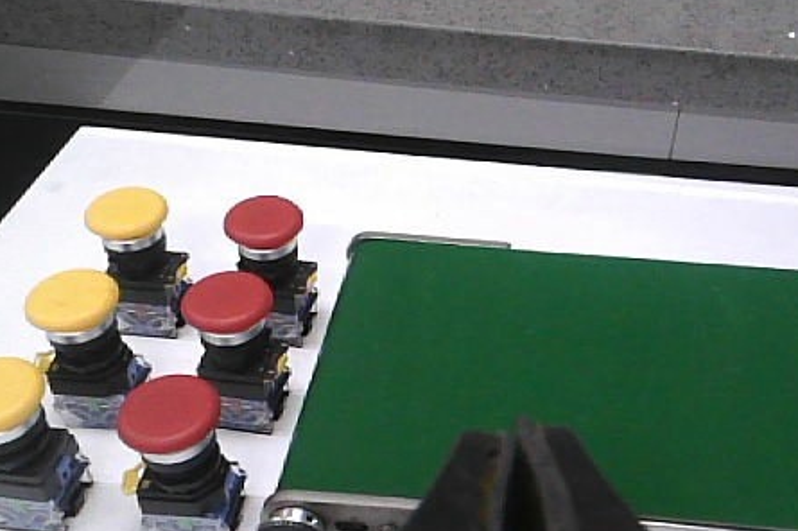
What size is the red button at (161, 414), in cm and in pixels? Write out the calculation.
True size ≈ 3.7 cm
Opposite edges: (119, 414), (219, 414)
Size in the image = 219 - 119 = 100 px
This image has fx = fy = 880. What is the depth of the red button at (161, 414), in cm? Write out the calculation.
Distance = focal length · true size / size in the image = 880 · 3.7 / 100 = 32.6 cm
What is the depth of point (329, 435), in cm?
34.1
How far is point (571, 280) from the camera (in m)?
0.418
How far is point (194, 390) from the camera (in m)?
0.349
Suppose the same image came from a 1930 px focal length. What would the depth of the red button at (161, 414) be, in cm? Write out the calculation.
Distance = focal length · true size / size in the image = 1930 · 3.7 / 100 = 71.4 cm
